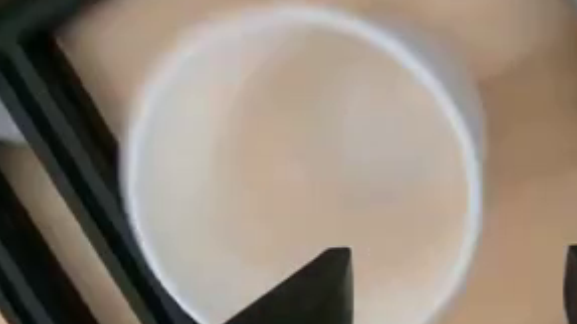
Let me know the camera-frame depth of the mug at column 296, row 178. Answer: 0.251 m.
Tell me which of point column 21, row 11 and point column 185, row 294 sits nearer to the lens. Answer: Point column 185, row 294.
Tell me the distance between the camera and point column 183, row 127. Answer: 0.173 m.
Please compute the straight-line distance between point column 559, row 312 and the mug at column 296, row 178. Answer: 0.111 m.
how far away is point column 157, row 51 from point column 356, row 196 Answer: 0.093 m.
